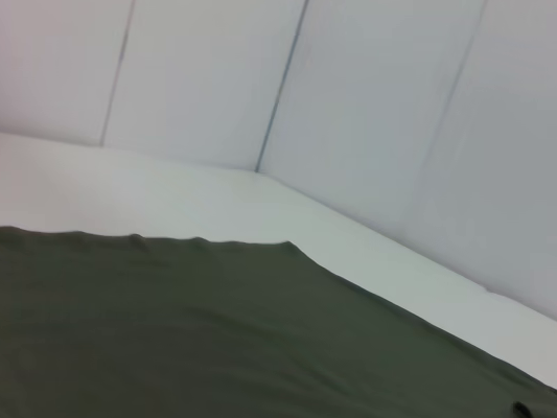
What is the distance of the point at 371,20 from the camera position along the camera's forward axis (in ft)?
4.038

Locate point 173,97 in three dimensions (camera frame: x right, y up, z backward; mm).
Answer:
(-196, 208, -1197)

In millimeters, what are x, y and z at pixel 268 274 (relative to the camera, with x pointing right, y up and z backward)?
(-12, -75, -730)

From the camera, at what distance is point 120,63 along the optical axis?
1101mm

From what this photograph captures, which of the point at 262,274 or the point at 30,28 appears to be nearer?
the point at 262,274

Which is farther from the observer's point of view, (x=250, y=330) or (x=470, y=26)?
(x=470, y=26)

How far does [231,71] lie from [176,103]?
13.9 centimetres

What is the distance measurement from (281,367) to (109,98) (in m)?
0.745

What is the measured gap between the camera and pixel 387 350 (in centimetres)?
61.2

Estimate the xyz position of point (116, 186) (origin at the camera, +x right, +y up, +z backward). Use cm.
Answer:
(-23.1, 3.2, -90.8)

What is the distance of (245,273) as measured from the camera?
0.708m

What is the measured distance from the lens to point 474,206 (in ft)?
3.490

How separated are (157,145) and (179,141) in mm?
50

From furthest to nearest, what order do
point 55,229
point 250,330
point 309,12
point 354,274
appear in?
point 309,12 → point 354,274 → point 55,229 → point 250,330

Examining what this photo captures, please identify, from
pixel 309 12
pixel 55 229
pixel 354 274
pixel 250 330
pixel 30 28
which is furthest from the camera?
pixel 309 12

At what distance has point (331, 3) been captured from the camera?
1301 mm

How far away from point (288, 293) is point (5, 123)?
59.0 cm

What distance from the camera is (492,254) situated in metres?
1.036

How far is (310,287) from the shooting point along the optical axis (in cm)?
73.2

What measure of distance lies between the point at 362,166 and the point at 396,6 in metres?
0.299

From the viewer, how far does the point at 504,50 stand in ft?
3.430

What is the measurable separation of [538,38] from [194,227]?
61.5cm

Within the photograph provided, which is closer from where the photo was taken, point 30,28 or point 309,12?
point 30,28
